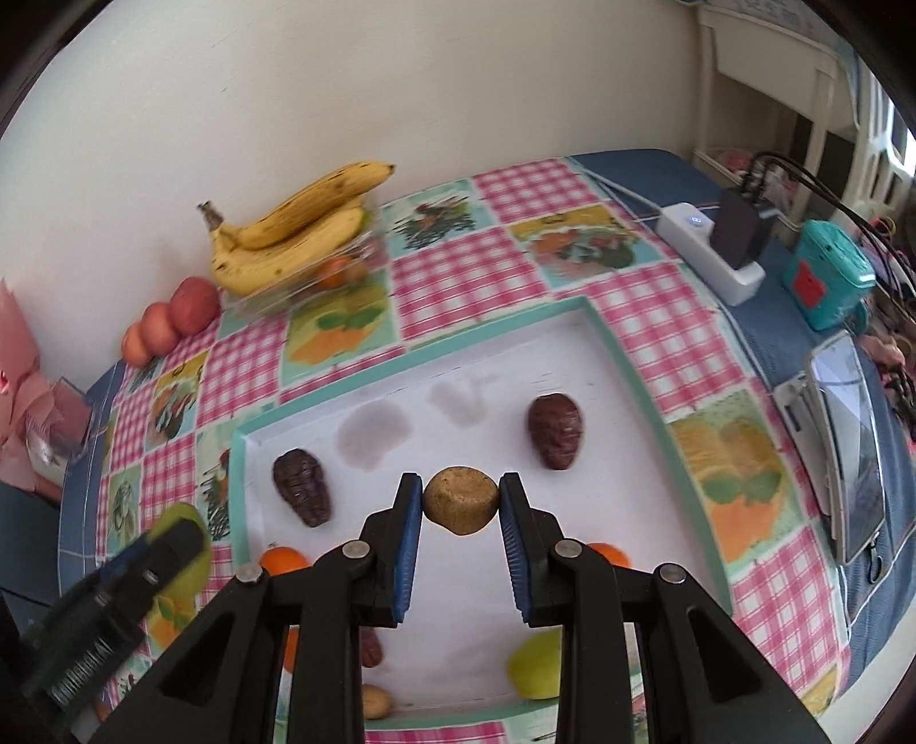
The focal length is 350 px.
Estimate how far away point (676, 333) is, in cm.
22.9
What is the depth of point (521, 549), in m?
0.081
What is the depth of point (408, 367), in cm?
24.5
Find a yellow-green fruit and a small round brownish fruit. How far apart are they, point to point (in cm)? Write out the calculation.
Yellow-green fruit: at (535, 667), depth ~ 12.8 cm
Small round brownish fruit: at (461, 500), depth ~ 11.1 cm
Offset in the image plane ~ 10.3 cm
Depth offset = 12.8 - 11.1 = 1.7 cm
Straight-line distance = sqrt(offset in the image plane**2 + depth offset**2) = sqrt(10.3**2 + 1.7**2) = 10.4 cm
